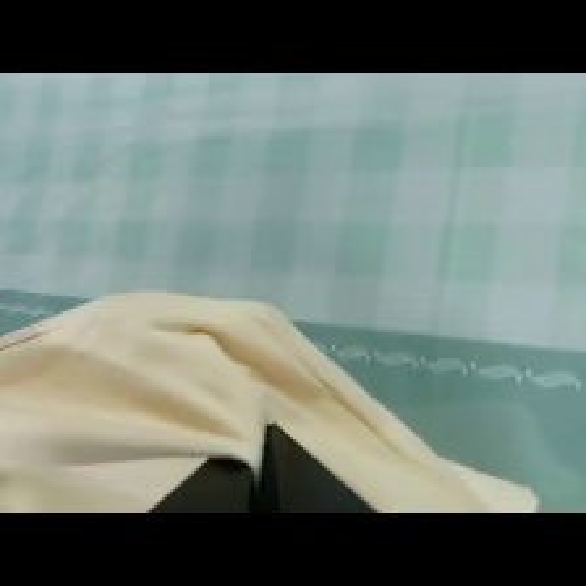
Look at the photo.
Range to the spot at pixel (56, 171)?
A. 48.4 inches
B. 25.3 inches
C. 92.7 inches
B

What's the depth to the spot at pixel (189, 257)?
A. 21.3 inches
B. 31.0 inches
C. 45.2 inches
A

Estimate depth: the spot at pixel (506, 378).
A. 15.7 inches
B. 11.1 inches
A

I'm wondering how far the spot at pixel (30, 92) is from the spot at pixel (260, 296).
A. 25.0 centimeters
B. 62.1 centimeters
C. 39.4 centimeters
C

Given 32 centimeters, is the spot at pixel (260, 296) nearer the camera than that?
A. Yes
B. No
B

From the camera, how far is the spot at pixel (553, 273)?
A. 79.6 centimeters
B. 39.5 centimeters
B

